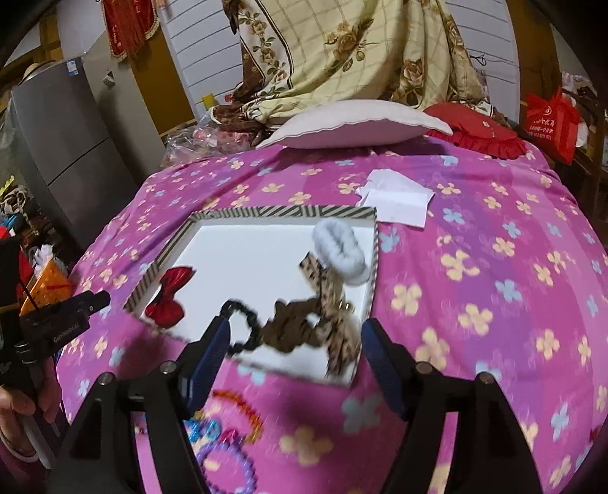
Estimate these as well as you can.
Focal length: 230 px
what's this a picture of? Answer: A gripper's view of a bed with a striped-rim box of hair accessories and some beaded bracelets on it.
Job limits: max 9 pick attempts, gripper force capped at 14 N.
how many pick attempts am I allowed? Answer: 9 attempts
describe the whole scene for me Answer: A shallow white box with a striped rim sits on a bed with a purple floral sheet, holding several hair accessories, with beaded bracelets lying in front of it. Black gripper jaws come in from the bottom, and a hand holds another black device at the left. Behind are a pillow, a floral blanket, a panelled wall and a grey fridge-like cabinet.
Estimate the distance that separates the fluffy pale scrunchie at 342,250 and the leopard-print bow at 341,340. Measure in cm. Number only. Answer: 9.9
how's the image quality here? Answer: It's evenly lit and clear enough to make out the objects, though a bit soft, with dark corners.
